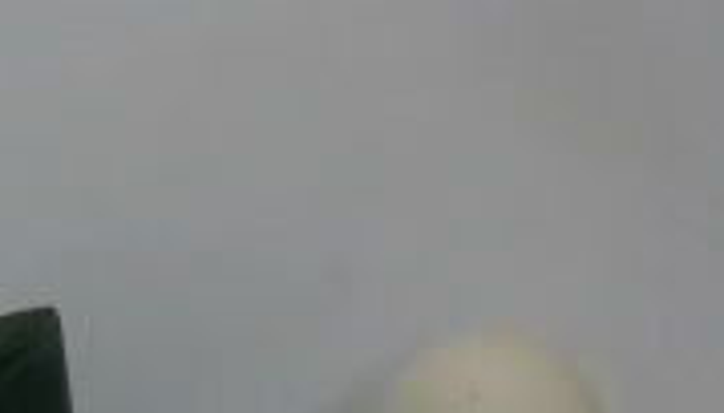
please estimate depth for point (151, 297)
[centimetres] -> 19.8 centimetres.
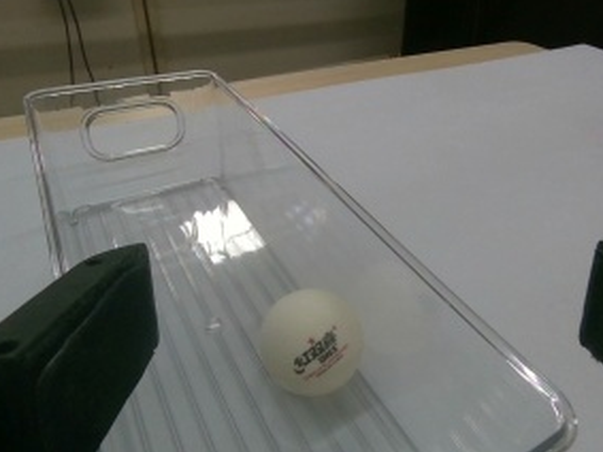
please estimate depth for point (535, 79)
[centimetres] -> 49.5 centimetres.
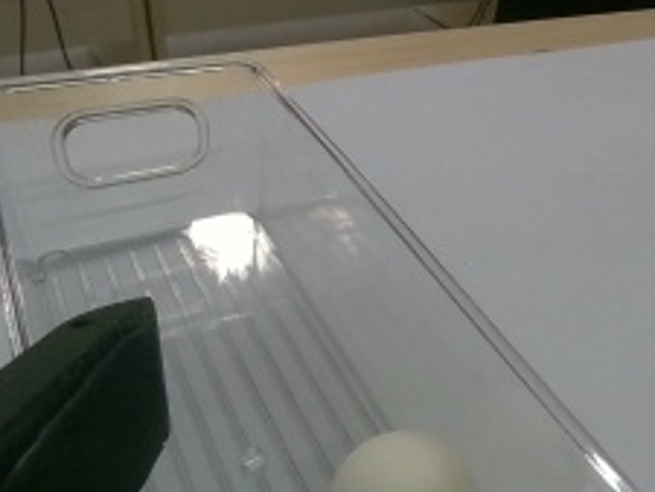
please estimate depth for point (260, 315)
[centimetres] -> 25.2 centimetres.
